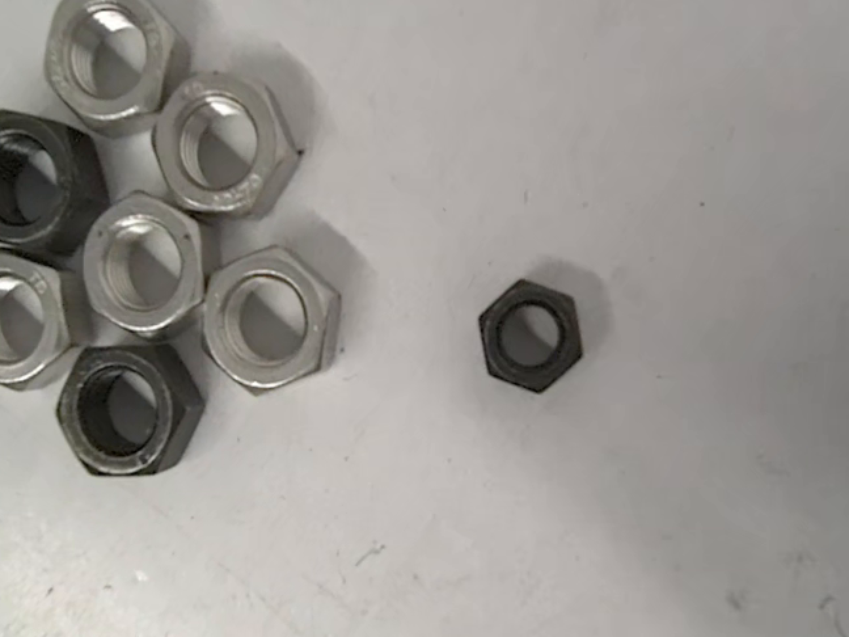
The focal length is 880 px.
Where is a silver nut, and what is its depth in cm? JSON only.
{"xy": [261, 368], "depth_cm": 16.7}
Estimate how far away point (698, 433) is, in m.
0.167
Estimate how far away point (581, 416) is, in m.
0.169
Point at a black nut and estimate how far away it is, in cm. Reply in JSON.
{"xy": [33, 210], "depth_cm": 17.7}
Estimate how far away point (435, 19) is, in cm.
16.8
